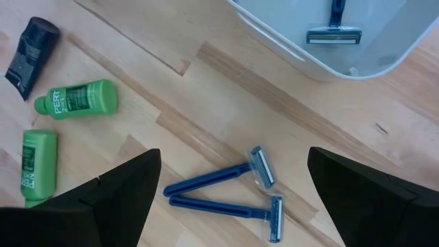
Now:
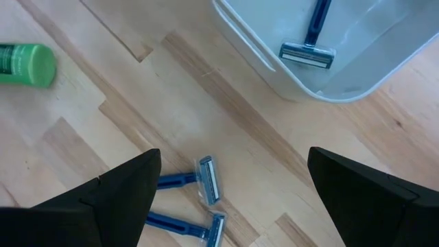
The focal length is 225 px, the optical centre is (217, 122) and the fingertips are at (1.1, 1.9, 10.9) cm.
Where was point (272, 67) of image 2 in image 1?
[300, 57]
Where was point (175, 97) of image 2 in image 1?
[218, 99]
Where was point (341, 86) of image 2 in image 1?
[374, 58]
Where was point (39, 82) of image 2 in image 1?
[109, 110]
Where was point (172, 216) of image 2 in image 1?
[235, 203]
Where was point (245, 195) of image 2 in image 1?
[298, 177]
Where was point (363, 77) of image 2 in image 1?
[395, 44]
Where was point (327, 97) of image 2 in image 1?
[359, 75]
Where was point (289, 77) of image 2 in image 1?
[317, 64]
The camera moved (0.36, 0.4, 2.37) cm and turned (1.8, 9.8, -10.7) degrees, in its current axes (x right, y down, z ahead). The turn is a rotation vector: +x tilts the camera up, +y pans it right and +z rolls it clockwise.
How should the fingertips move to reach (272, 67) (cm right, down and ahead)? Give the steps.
Match in image 1: (300, 57)
Lens distortion: small
With the camera's turn undone = (300, 57) rotated by (-1.8, -9.8, 10.7) degrees = (267, 80)
Parallax in y = 80 − 67 = 13 px
Pixels from centre = 80 − 122 = -42 px
Depth = (focal length × move down − pixels from centre × move ahead) ÷ parallax = (225 × 0.4 − (-42) × 2.37) ÷ 13 = (90 − (-99.54)) ÷ 13 = 189.54 ÷ 13 = 14.6 cm
Right of the camera = (x − centre x) × depth ÷ focal length = (272 − 217) × 14.6 ÷ 225 = 3.6 cm
Down from the camera = (y − centre y) × depth ÷ focal length = (67 − 122) × 14.6 ÷ 225 = -3.6 cm
Offset = (right, down, depth) − fingertips = (3.6, -3.6, 14.6) − (1.1, 1.9, 10.9) = (2.5, -5.5, 3.7) cm
Between the fingers? no
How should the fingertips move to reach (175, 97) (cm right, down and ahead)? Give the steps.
Match in image 1: (218, 99)
Lens distortion: small
With the camera's turn undone = (218, 99) rotated by (-1.8, -9.8, 10.7) degrees = (183, 103)
Parallax in x = 183 − 175 = 8 px, too small to triangulate
Depth ≈ 20.2 cm
Right of the camera = (x − centre x) × depth ÷ focal length = (175 − 217) × 20.2 ÷ 225 = -3.8 cm
Down from the camera = (y − centre y) × depth ÷ focal length = (97 − 122) × 20.2 ÷ 225 = -2.2 cm
Offset = (right, down, depth) − fingertips = (-3.8, -2.2, 20.2) − (1.1, 1.9, 10.9) = (-4.9, -4.1, 9.3) cm
Between the fingers? no
